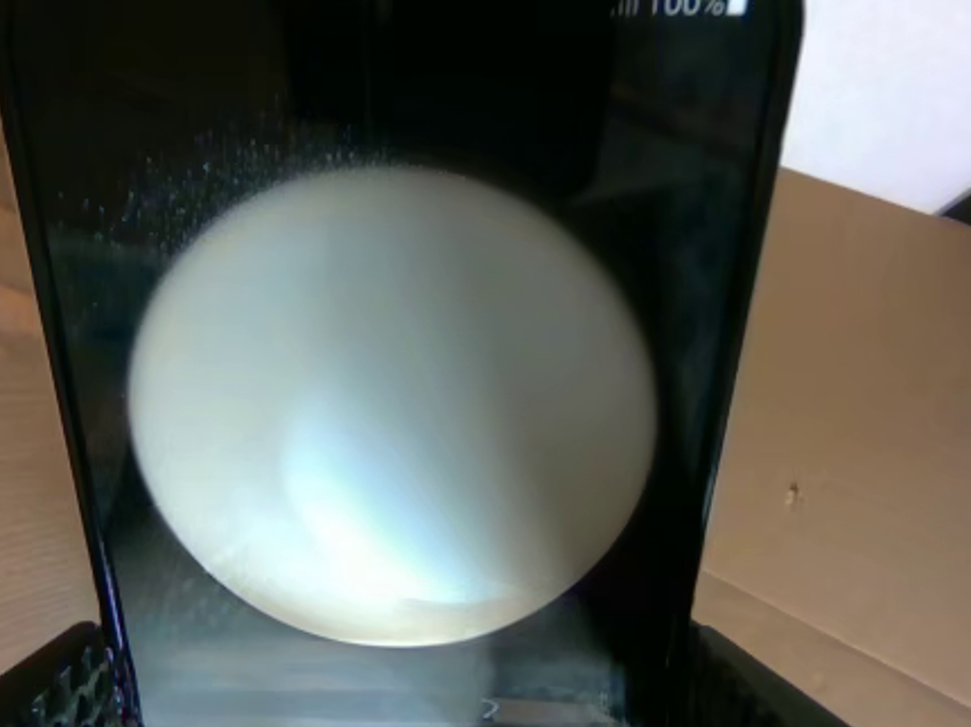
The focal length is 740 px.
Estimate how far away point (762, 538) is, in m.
0.74
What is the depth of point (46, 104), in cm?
7.0
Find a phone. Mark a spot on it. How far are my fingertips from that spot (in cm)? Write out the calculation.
Where the fingertips would meet: pixel (391, 666), depth ≈ 9.5 cm
Phone: pixel (597, 102), depth ≈ 6.9 cm
Forward = object depth - fingertip depth = 6.9 - 9.5 = -2.6 cm
Right of the fingertips ≈ 2.0 cm
Down from the fingertips ≈ -6.2 cm
Total distance = sqrt(forward^2 + right^2 + down^2) = sqrt((-2.6)^2 + 2.0^2 + (-6.2)^2) = 7.0 cm
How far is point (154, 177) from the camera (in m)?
0.07
